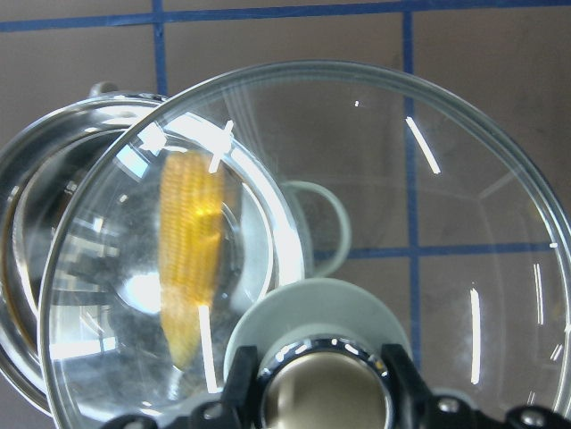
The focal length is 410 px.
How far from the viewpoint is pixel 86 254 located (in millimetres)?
203

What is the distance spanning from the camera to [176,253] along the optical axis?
269 millimetres

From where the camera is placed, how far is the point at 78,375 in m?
0.202

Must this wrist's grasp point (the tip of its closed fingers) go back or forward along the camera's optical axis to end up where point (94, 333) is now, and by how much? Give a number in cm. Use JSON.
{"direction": "forward", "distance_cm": 5.1}

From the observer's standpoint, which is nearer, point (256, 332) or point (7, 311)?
point (256, 332)

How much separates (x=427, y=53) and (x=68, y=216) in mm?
358

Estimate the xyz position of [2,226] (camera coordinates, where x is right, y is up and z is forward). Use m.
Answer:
(-0.215, -0.011, 0.306)

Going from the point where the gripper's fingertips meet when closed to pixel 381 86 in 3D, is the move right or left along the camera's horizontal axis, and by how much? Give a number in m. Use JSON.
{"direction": "right", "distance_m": 0.030}

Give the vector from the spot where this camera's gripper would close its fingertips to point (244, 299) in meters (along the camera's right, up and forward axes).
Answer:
(-0.045, -0.004, 0.143)

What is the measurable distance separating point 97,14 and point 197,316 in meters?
0.317

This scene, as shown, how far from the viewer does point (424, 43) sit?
40.4 cm

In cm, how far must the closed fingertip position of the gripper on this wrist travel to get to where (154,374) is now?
11.9

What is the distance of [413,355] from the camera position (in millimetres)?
431

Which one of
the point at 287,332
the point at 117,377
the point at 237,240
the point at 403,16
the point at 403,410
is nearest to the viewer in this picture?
the point at 403,410

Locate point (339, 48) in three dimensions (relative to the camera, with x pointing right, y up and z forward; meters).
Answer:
(0.048, 0.160, 0.405)

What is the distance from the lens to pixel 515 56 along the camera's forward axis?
0.404m

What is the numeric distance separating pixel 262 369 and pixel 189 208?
146mm

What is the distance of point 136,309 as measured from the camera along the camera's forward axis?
0.758 feet

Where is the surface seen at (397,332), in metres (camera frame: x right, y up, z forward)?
(0.040, -0.045, 0.155)

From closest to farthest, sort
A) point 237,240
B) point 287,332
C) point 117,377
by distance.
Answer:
point 287,332
point 117,377
point 237,240

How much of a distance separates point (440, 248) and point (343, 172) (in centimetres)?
12.6

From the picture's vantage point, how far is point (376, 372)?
130 millimetres

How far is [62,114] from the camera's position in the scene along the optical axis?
0.287 metres

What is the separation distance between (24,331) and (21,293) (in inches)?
1.13

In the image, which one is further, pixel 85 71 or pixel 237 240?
pixel 85 71

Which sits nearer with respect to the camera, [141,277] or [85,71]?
[141,277]

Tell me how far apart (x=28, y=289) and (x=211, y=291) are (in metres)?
0.153
